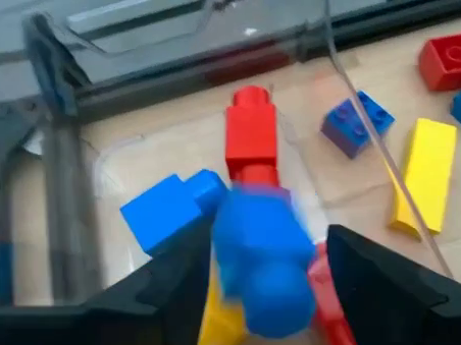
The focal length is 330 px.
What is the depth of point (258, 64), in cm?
25.2
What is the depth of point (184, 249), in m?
0.09
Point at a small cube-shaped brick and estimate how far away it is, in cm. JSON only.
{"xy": [452, 56], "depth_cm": 22.9}
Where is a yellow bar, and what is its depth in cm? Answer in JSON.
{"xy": [427, 173], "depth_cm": 20.4}
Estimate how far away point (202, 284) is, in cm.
9.6
